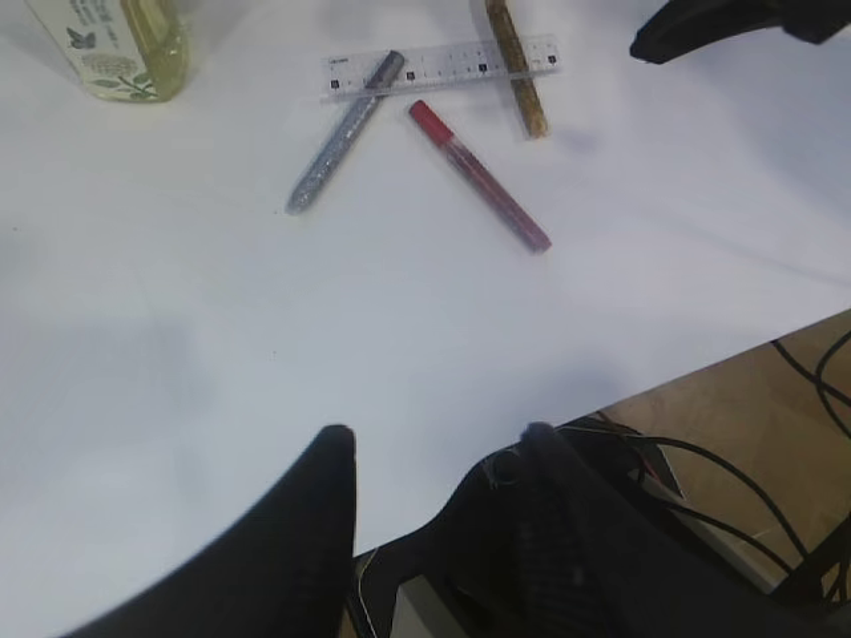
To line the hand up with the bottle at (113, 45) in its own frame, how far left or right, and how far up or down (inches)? 6.6in left and 2.8in up
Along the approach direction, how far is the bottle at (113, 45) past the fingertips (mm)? 270mm
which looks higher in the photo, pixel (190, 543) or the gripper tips the gripper tips
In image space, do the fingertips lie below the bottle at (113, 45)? yes
